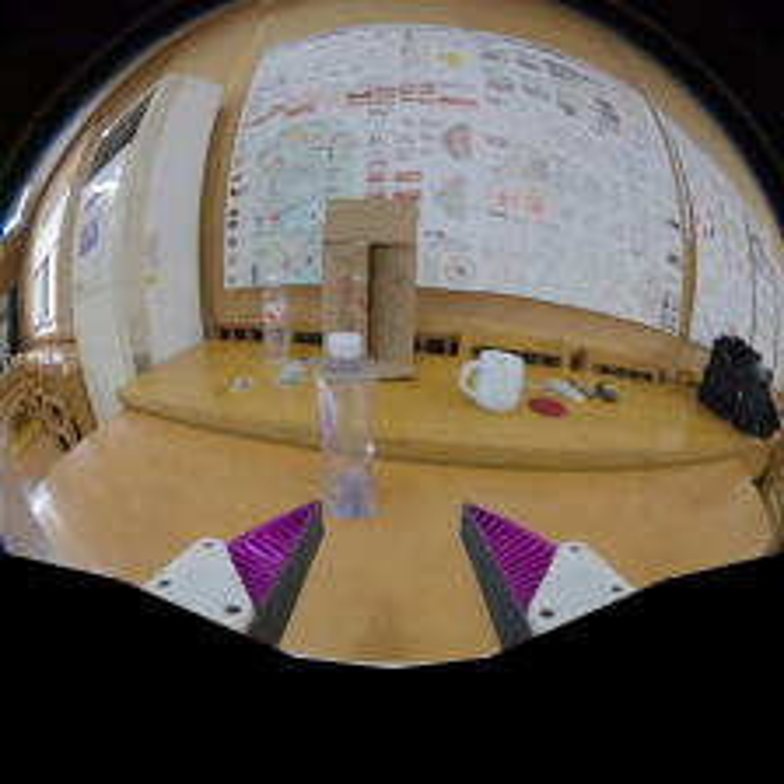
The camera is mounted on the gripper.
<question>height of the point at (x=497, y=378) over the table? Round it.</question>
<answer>12 cm</answer>
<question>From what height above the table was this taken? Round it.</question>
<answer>31 cm</answer>
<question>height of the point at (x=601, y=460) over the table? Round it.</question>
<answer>2 cm</answer>
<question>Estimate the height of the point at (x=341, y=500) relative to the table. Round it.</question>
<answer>3 cm</answer>
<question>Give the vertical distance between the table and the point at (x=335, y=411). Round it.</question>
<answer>16 cm</answer>
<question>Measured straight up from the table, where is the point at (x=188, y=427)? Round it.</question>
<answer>0 cm</answer>
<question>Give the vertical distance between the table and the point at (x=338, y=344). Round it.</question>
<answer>22 cm</answer>
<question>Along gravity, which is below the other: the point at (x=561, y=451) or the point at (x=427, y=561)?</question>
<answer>the point at (x=427, y=561)</answer>
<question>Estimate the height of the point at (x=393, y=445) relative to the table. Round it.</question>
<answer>3 cm</answer>
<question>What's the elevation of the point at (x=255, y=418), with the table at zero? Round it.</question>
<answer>4 cm</answer>
